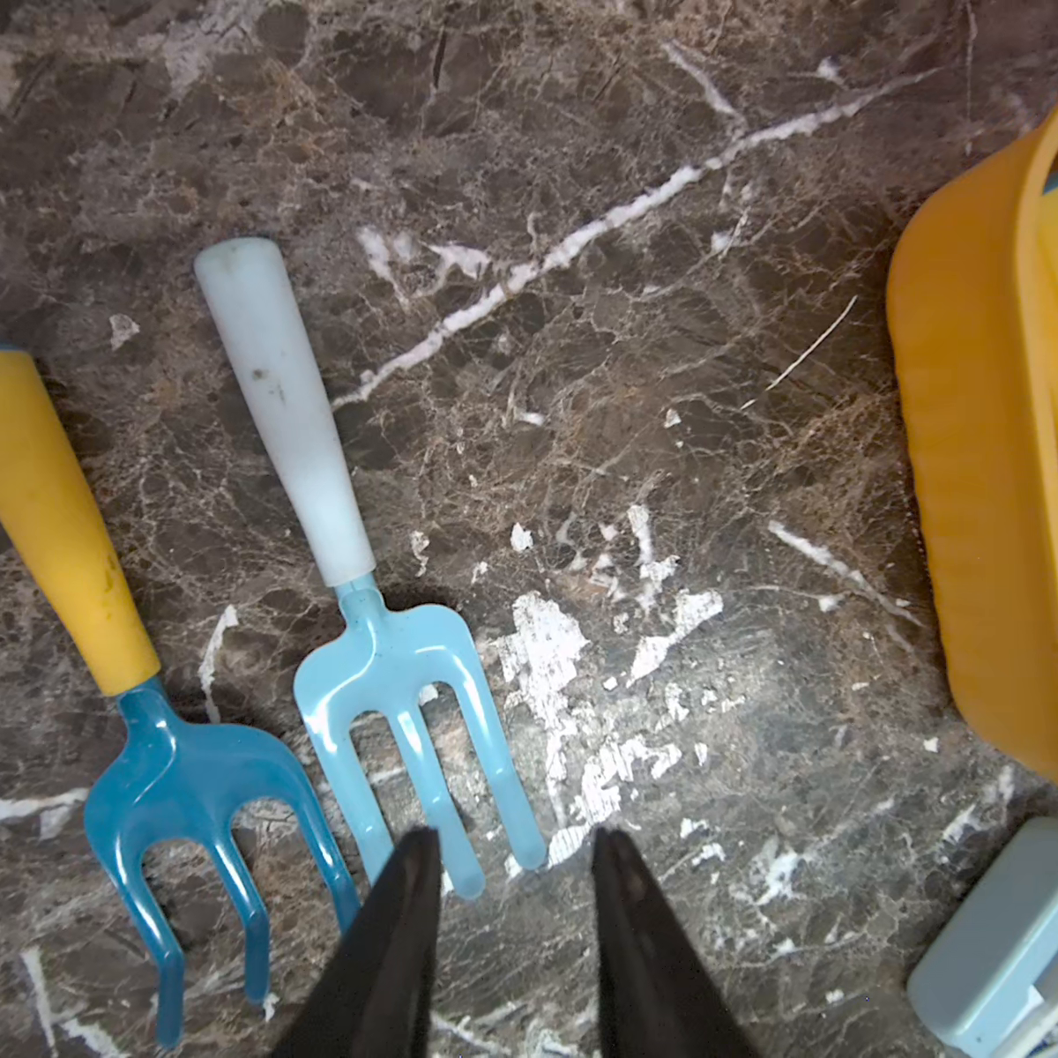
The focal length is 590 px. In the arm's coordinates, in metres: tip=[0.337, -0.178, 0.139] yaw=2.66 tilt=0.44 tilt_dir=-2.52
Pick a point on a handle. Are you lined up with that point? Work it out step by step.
Handle: pixel (243, 277)
Spot straight below the gripper: (446, 652)
Gap right in the picture ≈ -0.060 m
Gap up in the picture ≈ 0.112 m
Picture right, in the arm's axes = (cos(yaw), sin(yaw)) = (cos(2.66), sin(2.66)) = (-0.886, 0.463)
Picture up, in the arm's axes = (-sin(yaw), cos(yaw)) = (-0.463, -0.886)
Move = gap right × picture right + gap up × picture up = -0.060 × (-0.886, 0.463) + 0.112 × (-0.463, -0.886) = (0.001, -0.127) m
New position = tip + move = (0.337, -0.178) + (0.001, -0.127) = (0.338, -0.305) m
Length of the move = √(0.001² + (-0.127)²) = 0.127 m
Lined up (within 0.02 m)? 0.127 ≥ 0.02, so no
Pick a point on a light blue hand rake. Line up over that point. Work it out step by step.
Light blue hand rake: pixel (402, 651)
Spot straight below the gripper: (446, 652)
Gap right in the picture ≈ -0.015 m
Gap up in the picture ≈ 0.001 m
Picture right, in the arm's axes = (cos(yaw), sin(yaw)) = (cos(2.66), sin(2.66)) = (-0.886, 0.463)
Picture up, in the arm's axes = (-sin(yaw), cos(yaw)) = (-0.463, -0.886)
Move = gap right × picture right + gap up × picture up = -0.015 × (-0.886, 0.463) + 0.001 × (-0.463, -0.886) = (0.013, -0.008) m
New position = tip + move = (0.337, -0.178) + (0.013, -0.008) = (0.350, -0.186) m
Length of the move = √(0.013² + (-0.008)²) = 0.015 m
Lined up to begin with (within 0.02 m)? 0.015 < 0.02, so yes
